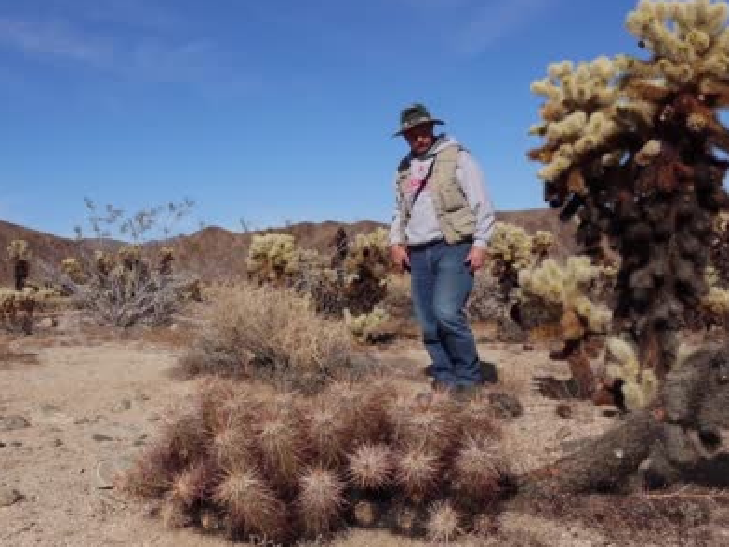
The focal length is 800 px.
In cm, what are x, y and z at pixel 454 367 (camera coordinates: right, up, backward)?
(62, -65, -564)

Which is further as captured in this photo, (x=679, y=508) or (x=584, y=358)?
(x=584, y=358)

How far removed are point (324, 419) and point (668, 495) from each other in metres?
1.44

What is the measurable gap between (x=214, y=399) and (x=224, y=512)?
42cm

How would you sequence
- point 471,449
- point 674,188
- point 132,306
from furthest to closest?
1. point 132,306
2. point 674,188
3. point 471,449

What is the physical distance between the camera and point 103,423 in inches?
217

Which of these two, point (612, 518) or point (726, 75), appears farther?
point (726, 75)

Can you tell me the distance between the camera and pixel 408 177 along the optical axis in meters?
5.71

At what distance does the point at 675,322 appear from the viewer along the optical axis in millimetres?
5677

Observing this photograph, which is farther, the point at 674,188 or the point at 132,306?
the point at 132,306

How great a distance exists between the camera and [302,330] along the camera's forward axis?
23.7 ft

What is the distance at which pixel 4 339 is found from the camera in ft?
38.9

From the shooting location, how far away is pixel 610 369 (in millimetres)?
5452

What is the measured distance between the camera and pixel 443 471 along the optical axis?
291 cm

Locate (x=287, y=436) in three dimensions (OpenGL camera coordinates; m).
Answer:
(-0.27, -0.56, -2.76)

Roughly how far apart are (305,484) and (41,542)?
1.18 m

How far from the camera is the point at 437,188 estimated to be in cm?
543

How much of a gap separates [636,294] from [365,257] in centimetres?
648

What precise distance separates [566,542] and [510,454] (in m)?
0.39

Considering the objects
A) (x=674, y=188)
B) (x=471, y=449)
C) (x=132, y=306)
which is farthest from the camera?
(x=132, y=306)

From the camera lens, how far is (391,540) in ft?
9.64

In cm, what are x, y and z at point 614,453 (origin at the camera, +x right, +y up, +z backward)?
(97, -70, -324)

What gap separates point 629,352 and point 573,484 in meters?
2.34
